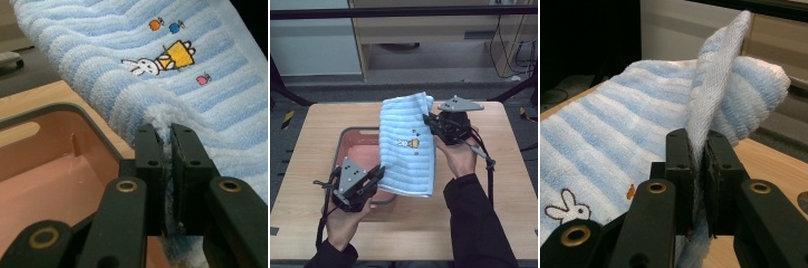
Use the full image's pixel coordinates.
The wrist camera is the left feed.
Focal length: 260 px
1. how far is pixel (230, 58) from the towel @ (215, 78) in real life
22 mm
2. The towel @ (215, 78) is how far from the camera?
182 mm
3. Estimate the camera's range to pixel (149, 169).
79 mm
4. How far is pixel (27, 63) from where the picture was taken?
1881 mm
